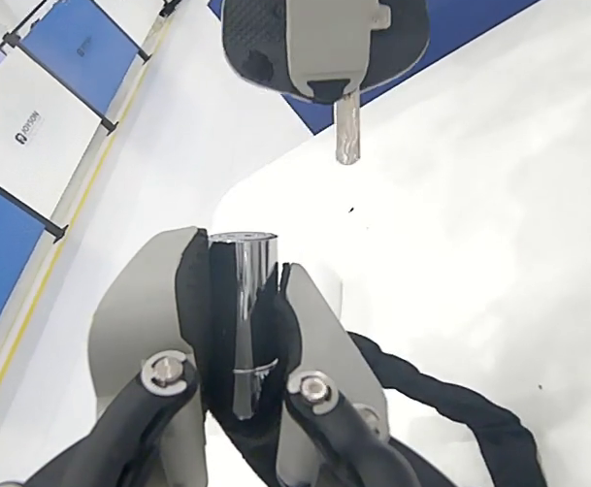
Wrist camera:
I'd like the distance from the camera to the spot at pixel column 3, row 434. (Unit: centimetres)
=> 207.1 cm
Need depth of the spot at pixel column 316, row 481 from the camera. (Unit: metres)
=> 0.081 m
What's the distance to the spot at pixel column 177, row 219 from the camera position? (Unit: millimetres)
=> 2273 mm
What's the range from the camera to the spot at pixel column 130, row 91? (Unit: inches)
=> 190.6 in
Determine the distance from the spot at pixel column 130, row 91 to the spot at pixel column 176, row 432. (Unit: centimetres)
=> 533.0 cm
